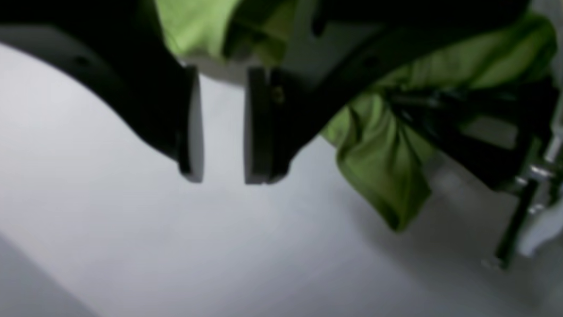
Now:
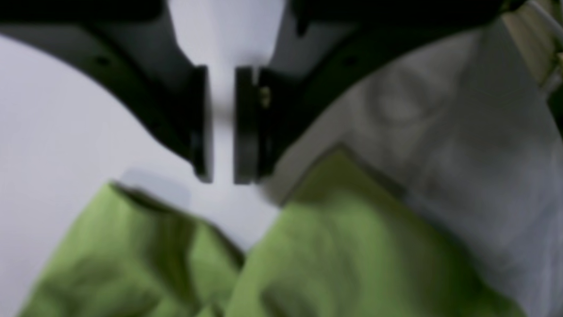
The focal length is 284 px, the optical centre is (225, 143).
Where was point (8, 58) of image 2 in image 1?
out of view
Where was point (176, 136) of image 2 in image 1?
on the gripper
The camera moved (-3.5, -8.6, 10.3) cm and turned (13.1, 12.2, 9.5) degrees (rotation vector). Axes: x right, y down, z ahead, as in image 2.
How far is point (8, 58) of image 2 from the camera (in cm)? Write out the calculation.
In image 1: out of view, so can't triangulate
Estimated depth ≈ 13.0 cm
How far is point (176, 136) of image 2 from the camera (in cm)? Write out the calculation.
In image 1: it moves with the camera, so can't triangulate
Estimated depth ≈ 8.7 cm
